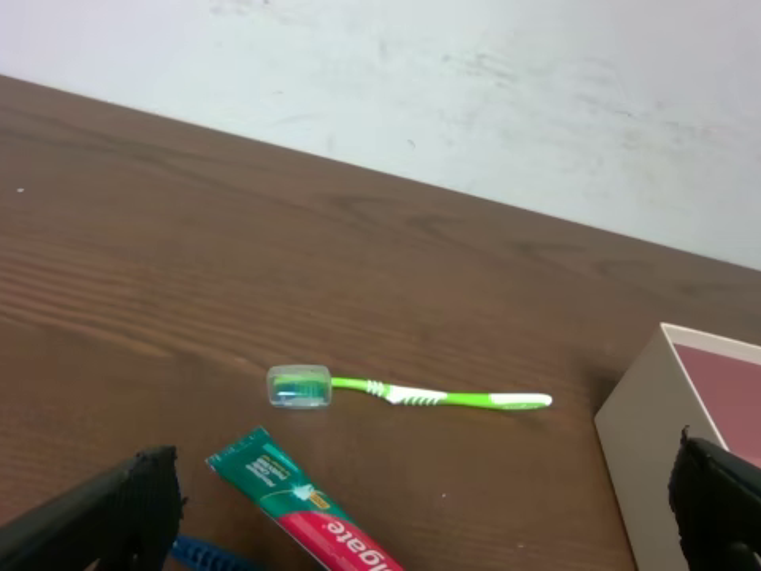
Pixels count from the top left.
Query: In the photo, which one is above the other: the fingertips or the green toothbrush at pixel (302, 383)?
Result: The green toothbrush at pixel (302, 383)
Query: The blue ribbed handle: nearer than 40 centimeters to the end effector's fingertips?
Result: Yes
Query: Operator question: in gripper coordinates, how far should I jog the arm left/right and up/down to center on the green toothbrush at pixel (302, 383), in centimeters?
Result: Left by 6.8 centimeters and down by 11.4 centimeters
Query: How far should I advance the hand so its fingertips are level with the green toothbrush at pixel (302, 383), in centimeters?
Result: 18.0 centimeters
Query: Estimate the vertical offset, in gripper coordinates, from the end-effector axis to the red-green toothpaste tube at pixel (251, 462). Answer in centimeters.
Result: Down by 12.0 centimeters
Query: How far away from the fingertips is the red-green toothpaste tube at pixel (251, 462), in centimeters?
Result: 19.0 centimeters
